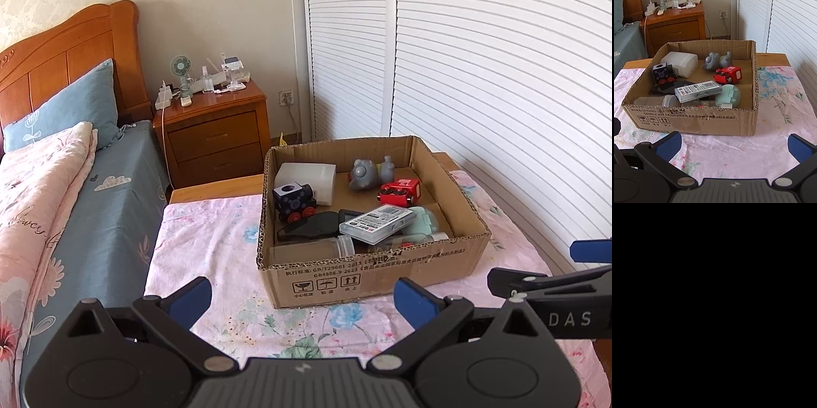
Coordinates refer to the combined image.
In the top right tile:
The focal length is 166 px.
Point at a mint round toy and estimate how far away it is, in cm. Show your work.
Position in the image: (733, 96)
Opposite edges: (715, 95), (740, 96)
Span in the image = sqrt((740 - 715)^2 + (96 - 95)^2) = 25 px
Actual span: about 5.0 cm
Depth = focal length * actual span / span in the image = 166 * 5.0 / 25 = 33.2 cm
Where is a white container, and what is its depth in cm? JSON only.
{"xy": [681, 63], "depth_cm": 37.4}
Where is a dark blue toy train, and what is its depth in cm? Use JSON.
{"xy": [663, 74], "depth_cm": 35.4}
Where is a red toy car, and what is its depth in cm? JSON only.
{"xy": [728, 75], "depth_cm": 35.6}
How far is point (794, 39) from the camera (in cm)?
58.1
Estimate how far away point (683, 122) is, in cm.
27.5
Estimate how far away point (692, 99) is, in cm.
29.6
